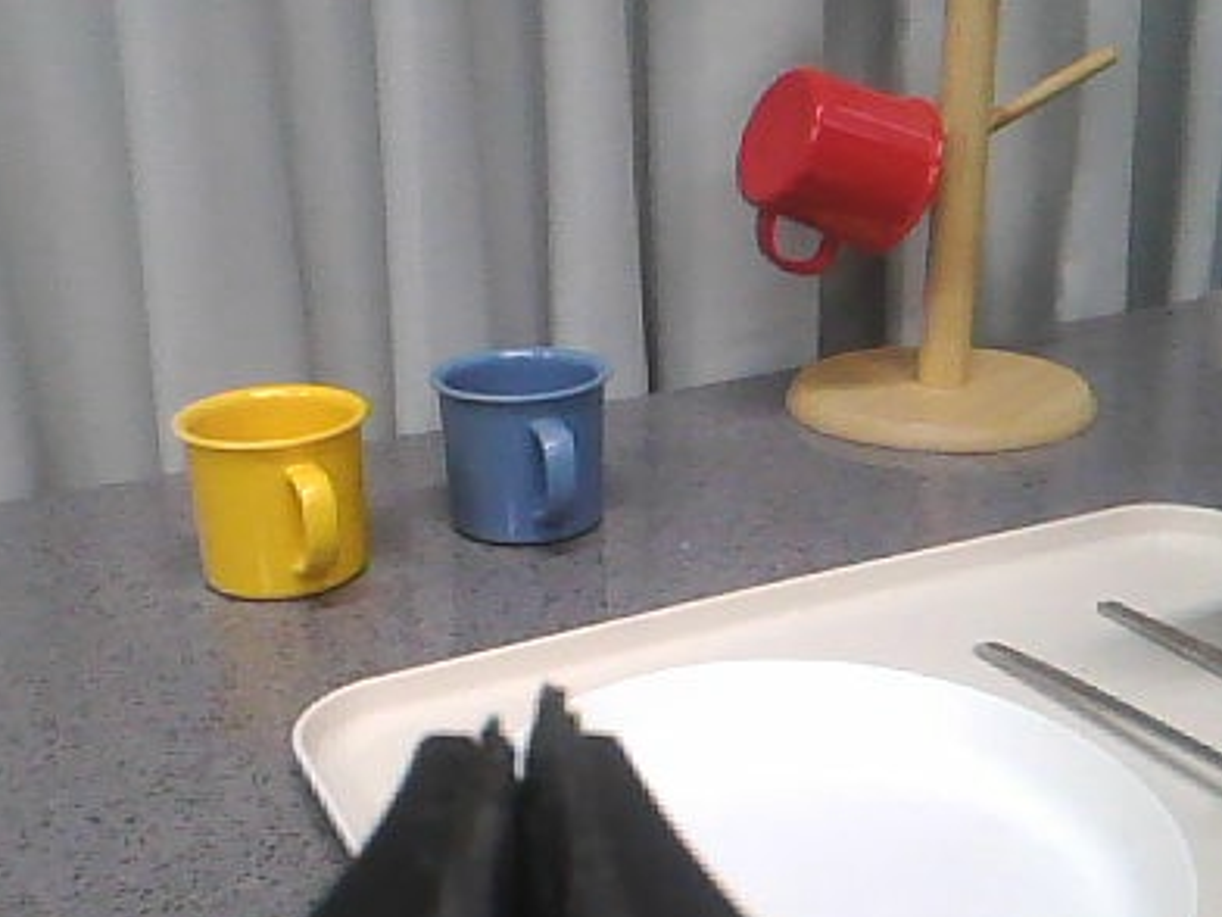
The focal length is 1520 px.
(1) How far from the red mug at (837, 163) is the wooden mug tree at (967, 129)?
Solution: It comes to 0.088 m.
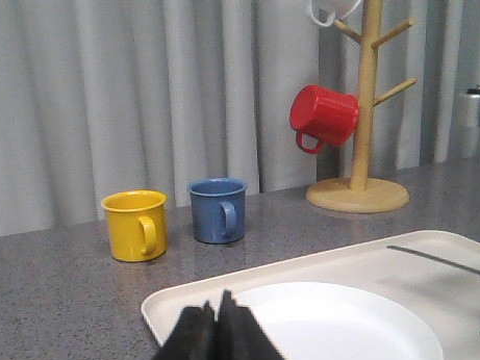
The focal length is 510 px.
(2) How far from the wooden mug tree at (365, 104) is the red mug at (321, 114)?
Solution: It comes to 0.090 m.
